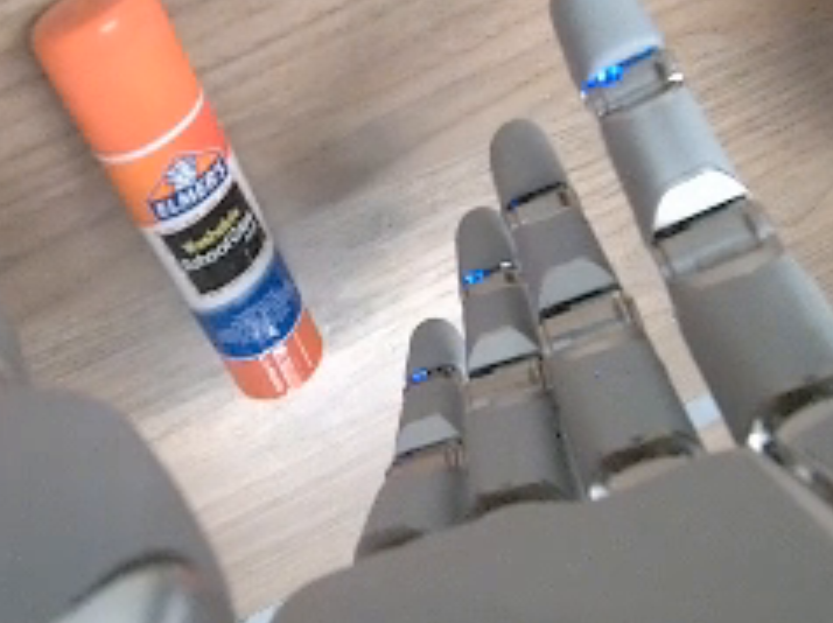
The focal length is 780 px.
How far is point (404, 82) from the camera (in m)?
0.202
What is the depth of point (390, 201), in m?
0.220
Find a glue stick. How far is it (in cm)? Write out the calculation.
Location: (180, 194)
Opposite edges: (131, 216), (238, 164)
Span in pixels = sqrt((238 - 131)^2 + (216 - 164)^2) = 119 px
Actual span: about 2.6 cm
Depth = focal length * actual span / span in pixels = 780 * 2.6 / 119 = 17.0 cm
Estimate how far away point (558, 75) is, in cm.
21.6
